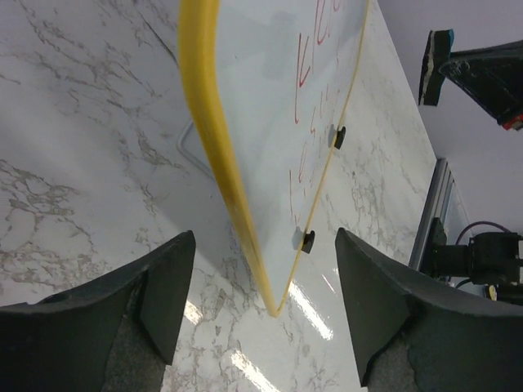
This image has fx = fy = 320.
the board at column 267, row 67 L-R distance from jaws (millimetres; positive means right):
2
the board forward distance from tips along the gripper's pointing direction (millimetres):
17
